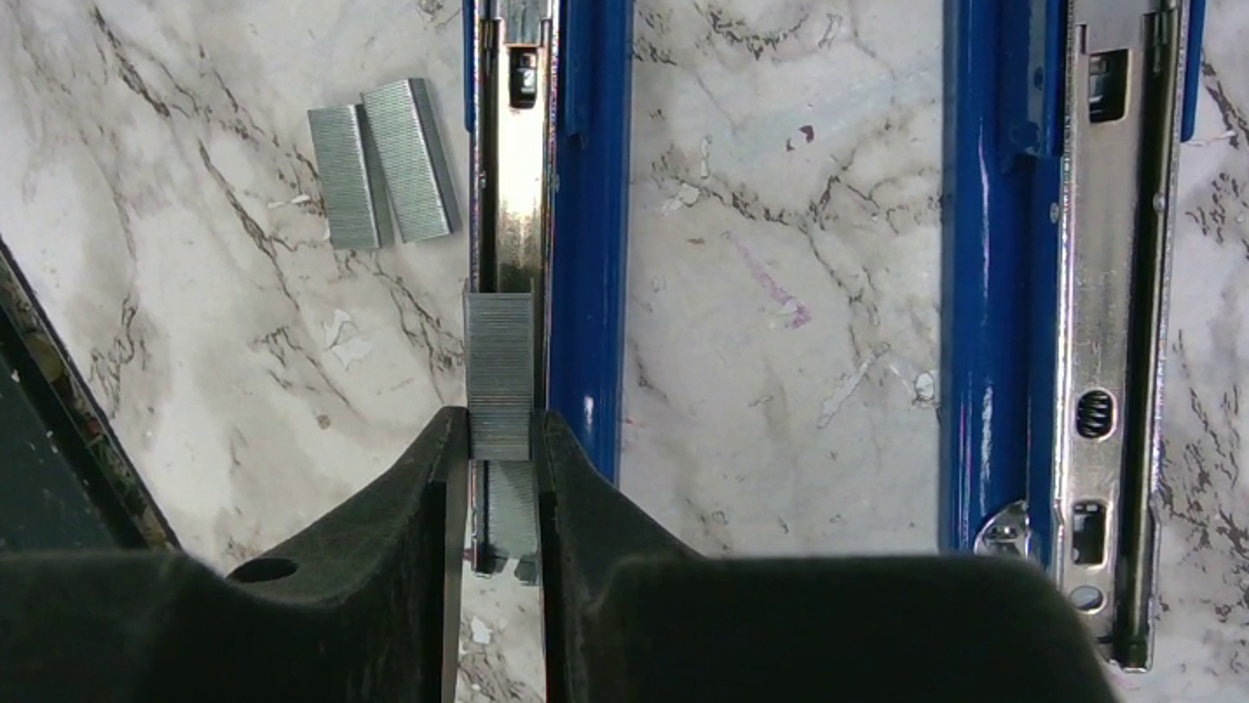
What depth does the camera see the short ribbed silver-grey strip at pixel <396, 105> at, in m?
0.166
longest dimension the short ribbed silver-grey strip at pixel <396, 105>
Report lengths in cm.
3.5
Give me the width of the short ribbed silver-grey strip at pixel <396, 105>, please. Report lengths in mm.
14
